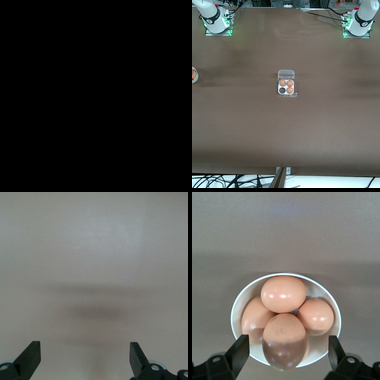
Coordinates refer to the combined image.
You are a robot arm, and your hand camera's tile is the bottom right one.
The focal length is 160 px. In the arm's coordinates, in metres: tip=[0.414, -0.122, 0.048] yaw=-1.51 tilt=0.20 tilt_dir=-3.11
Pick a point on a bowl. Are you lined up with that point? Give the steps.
Bowl: pixel (240, 303)
Spot straight below the gripper: (290, 340)
Gap right in the image: about -0.055 m
Gap up in the image: about 0.033 m
Image right, in the arm's axes = (cos(yaw), sin(yaw)) = (cos(-1.51), sin(-1.51)) = (0.061, -0.998)
Image up, in the arm's axes = (-sin(yaw), cos(yaw)) = (0.998, 0.061)
Move = gap right * image right + gap up * image up = -0.055 * (0.061, -0.998) + 0.033 * (0.998, 0.061) = (0.030, 0.057) m
Goal = tip + move = (0.414, -0.122) + (0.030, 0.057) = (0.444, -0.065) m
Distance to move = sqrt(0.030^2 + 0.057^2) = 0.064 m
Lined up (within 0.02 m)? 0.064 >= 0.02, so no
